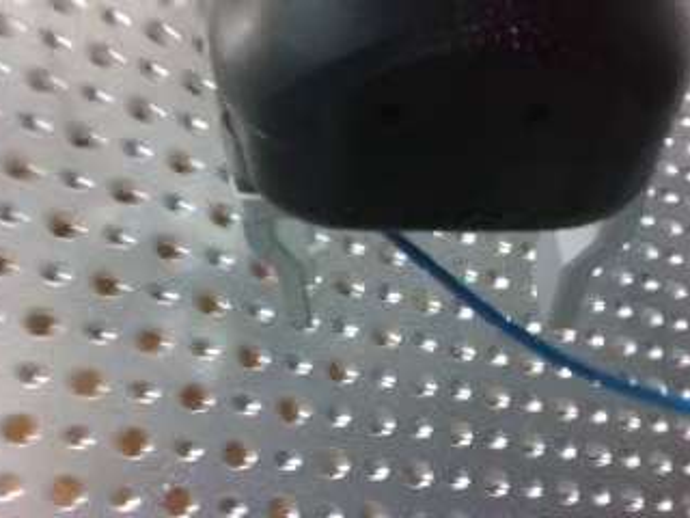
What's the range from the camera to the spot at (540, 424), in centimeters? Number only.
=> 22.5
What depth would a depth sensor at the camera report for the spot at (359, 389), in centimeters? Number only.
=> 20.7
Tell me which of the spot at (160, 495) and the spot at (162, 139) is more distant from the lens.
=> spot at (162, 139)
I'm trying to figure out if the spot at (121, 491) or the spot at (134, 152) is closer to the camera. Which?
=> spot at (121, 491)
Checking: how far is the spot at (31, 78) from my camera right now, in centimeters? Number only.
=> 20.1
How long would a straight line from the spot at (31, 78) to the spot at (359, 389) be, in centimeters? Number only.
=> 13.5
